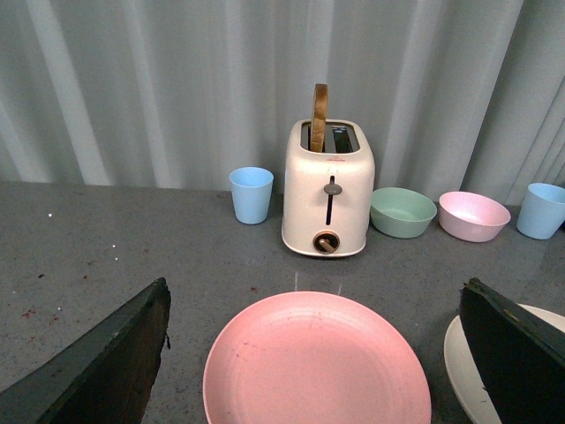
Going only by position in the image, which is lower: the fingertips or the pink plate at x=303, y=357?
the pink plate at x=303, y=357
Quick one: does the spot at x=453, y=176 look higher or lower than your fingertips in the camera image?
higher
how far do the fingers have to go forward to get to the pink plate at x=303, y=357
around 19.6 cm
